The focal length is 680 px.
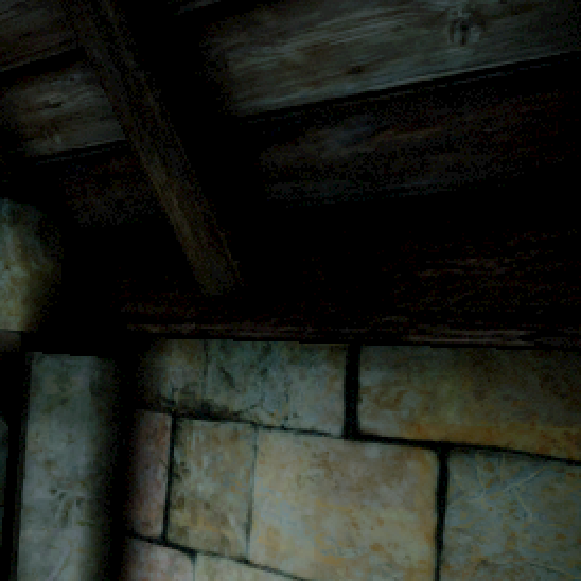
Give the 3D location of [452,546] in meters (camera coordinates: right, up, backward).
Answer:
(0.42, -0.67, -1.68)

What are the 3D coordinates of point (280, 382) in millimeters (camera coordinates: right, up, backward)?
(-26, -292, -2052)

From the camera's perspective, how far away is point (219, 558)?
2.08 m

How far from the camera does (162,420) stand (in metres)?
2.30

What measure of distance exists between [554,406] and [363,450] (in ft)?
1.74

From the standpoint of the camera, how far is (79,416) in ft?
7.46

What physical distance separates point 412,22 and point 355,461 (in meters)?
1.10

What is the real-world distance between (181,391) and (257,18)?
1.18m

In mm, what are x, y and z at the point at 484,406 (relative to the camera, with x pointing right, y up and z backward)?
(496, -301, -1695)

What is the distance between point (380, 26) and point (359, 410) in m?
0.97

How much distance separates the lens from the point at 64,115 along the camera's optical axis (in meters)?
2.18

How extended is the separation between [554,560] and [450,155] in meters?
1.00

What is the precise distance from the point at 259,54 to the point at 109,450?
1354 millimetres

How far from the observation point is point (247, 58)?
1762 millimetres

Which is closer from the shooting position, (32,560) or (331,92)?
(331,92)

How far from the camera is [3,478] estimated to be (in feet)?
7.51

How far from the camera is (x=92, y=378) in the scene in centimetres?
230

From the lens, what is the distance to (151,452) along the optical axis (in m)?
2.31

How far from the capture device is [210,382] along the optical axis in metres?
2.21

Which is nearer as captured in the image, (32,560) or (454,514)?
(454,514)
